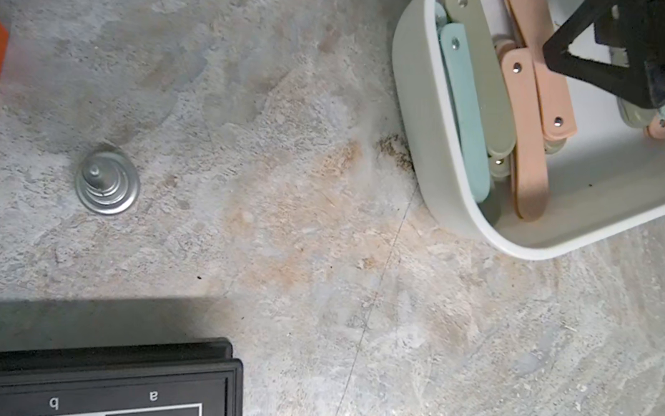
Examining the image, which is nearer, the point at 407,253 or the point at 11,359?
the point at 11,359

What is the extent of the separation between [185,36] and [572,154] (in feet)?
0.848

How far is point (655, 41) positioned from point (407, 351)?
0.200 meters

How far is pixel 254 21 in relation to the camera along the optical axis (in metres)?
0.269

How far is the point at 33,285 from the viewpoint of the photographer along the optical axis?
0.750ft

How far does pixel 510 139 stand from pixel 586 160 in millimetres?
82

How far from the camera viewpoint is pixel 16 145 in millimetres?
230

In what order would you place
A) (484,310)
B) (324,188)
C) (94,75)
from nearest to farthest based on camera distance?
(94,75), (324,188), (484,310)

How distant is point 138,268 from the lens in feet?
0.801

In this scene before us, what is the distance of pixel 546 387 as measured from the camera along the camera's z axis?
1.066ft

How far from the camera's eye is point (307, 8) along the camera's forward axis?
27.9 cm

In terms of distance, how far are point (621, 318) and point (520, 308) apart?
89 mm

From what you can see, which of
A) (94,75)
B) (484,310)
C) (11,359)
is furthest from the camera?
(484,310)

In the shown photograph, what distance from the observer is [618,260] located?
34.8 centimetres

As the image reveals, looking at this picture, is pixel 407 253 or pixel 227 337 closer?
pixel 227 337

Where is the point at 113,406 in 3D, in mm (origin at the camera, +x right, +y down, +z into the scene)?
(-94, 80, 202)

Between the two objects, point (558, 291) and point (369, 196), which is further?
point (558, 291)

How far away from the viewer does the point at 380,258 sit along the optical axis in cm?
28.8

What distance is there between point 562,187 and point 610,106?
0.072 metres

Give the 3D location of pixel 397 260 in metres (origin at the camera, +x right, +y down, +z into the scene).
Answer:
(0.040, 0.031, 0.292)

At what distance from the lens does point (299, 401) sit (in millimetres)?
269

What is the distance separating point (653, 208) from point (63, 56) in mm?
322

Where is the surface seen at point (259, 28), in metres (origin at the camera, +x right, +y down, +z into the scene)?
(-0.040, -0.091, 0.270)
